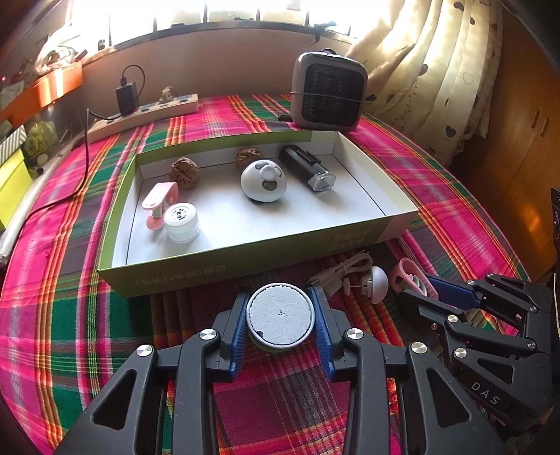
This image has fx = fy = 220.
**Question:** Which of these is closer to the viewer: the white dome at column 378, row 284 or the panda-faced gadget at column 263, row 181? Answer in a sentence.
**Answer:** The white dome at column 378, row 284 and the panda-faced gadget at column 263, row 181 differ in depth, and the closer of them is the white dome.

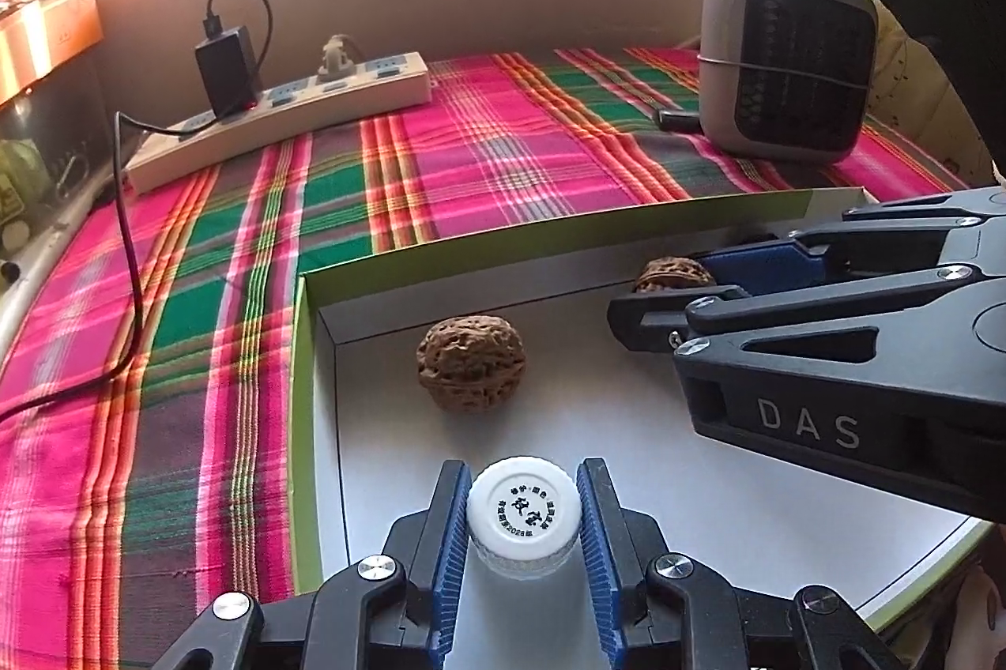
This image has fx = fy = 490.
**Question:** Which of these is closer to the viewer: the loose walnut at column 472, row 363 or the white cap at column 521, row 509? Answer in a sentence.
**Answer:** The loose walnut at column 472, row 363 and the white cap at column 521, row 509 differ in depth, and the closer of them is the white cap.

